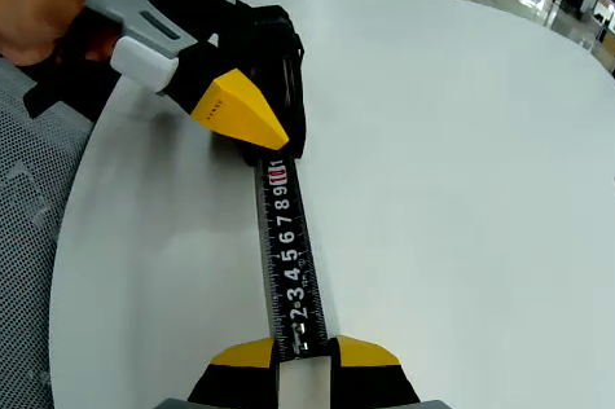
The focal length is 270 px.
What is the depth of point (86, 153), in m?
0.198
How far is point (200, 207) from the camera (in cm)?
16.2
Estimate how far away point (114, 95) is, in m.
0.236
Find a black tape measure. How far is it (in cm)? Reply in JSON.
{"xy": [301, 338], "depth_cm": 10.4}
